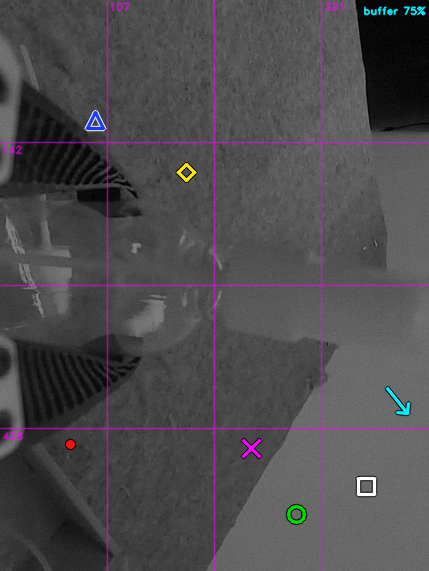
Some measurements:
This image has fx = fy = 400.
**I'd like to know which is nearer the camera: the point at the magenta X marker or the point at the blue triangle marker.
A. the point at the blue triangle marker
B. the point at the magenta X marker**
A. the point at the blue triangle marker

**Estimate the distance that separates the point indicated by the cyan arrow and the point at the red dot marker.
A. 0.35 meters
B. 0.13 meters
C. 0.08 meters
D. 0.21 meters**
A. 0.35 meters

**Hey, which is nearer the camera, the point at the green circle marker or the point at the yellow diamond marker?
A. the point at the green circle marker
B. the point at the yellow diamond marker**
B. the point at the yellow diamond marker

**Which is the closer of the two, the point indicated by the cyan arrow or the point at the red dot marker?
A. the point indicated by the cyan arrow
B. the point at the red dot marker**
B. the point at the red dot marker

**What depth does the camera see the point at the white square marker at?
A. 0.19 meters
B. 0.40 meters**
B. 0.40 meters

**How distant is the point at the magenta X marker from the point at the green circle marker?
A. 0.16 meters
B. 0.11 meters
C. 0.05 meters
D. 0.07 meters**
D. 0.07 meters

